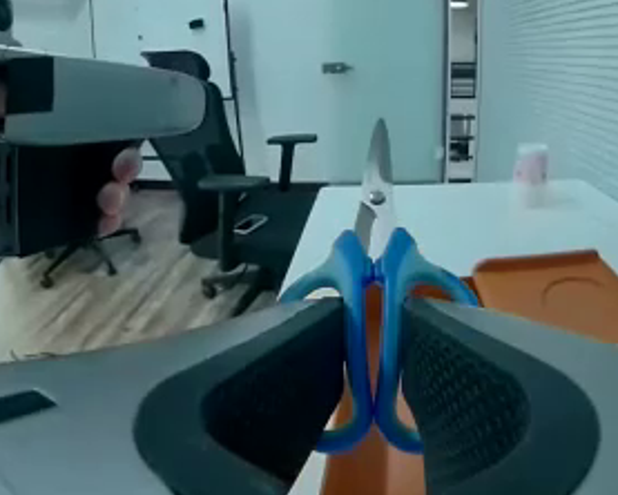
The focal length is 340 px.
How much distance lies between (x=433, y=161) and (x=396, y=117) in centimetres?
45.0

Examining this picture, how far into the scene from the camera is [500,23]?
2.965 feet

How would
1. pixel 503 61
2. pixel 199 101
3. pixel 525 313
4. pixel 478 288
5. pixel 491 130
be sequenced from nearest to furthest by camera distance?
pixel 199 101 → pixel 525 313 → pixel 478 288 → pixel 503 61 → pixel 491 130

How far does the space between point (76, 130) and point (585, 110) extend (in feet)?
2.821

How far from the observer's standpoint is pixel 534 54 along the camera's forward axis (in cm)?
72.6

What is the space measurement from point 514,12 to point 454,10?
4.321 ft

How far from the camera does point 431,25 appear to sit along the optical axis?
5.948ft

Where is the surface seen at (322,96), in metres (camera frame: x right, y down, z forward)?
(0.068, -1.057, 2.251)

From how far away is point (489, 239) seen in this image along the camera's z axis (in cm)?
47.0

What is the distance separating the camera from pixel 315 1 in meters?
1.900

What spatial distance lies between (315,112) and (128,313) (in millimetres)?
1714

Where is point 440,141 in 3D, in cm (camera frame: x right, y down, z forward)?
(94.1, -73.2, 221.7)

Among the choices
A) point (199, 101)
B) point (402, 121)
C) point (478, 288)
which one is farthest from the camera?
point (402, 121)

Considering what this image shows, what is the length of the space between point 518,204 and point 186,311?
1.548 meters

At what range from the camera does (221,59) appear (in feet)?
6.685

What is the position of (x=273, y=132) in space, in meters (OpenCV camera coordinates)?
(-0.291, -0.846, 2.481)

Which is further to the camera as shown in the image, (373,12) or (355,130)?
(355,130)

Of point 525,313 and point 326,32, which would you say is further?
point 326,32

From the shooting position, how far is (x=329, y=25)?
1.971m

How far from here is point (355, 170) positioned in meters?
2.493

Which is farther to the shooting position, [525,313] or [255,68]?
[255,68]

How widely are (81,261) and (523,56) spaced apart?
254.8 cm

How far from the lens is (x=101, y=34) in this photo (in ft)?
6.947
